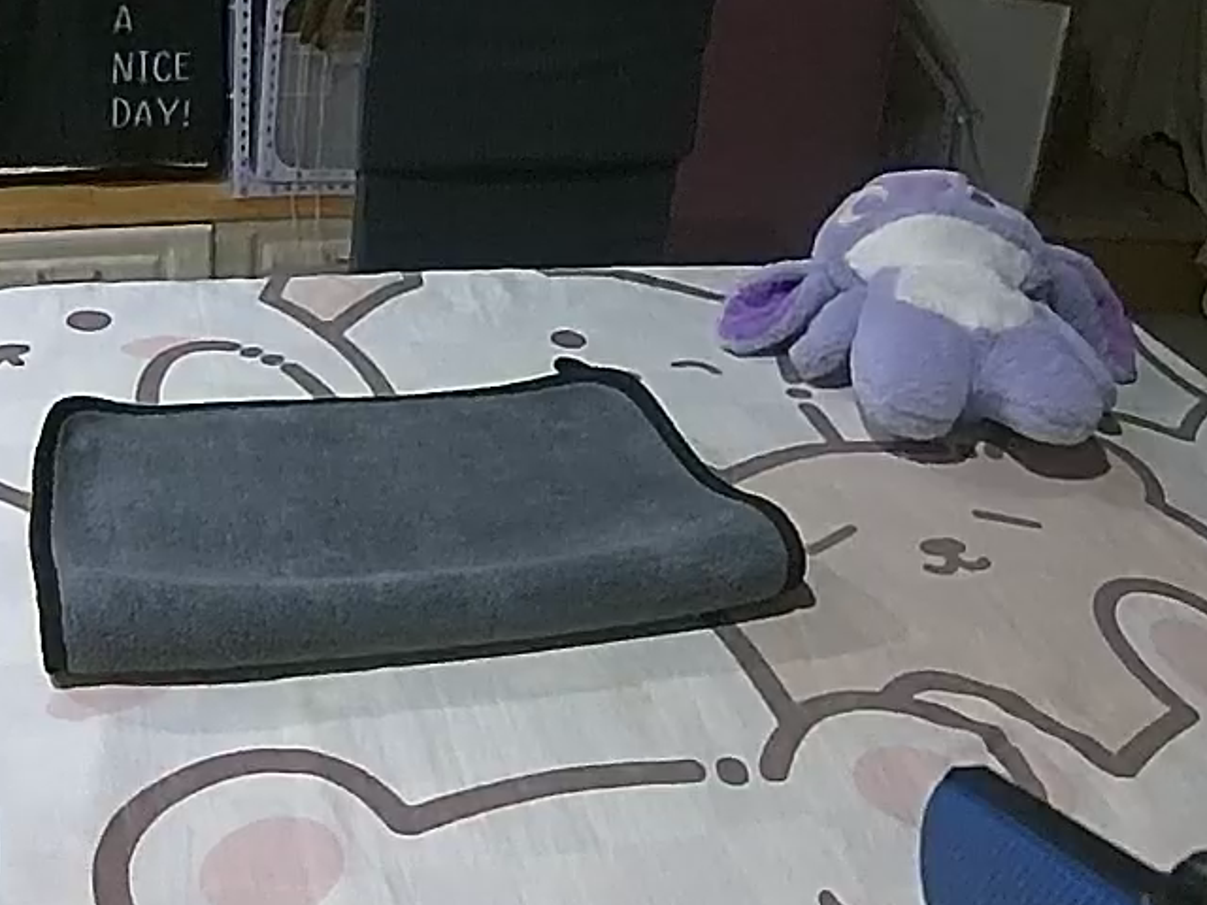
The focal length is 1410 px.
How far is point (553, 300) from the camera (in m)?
0.84
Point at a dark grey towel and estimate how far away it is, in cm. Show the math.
Position in the image: (393, 521)
Edges: (32, 549), (756, 494)
Span in pixels = √((756 - 32)² + (549 - 494)²) = 726 px
True span ≈ 31.2 cm
Depth = focal length · true span / span in pixels = 1410 · 31.2 / 726 = 60.6 cm
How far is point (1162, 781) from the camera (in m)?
0.50
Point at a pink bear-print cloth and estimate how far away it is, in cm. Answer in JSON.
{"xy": [572, 885], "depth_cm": 44.2}
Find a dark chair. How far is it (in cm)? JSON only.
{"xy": [527, 93], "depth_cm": 145.8}
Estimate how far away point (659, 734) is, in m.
0.51
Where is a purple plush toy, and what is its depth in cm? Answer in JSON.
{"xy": [940, 317], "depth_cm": 70.9}
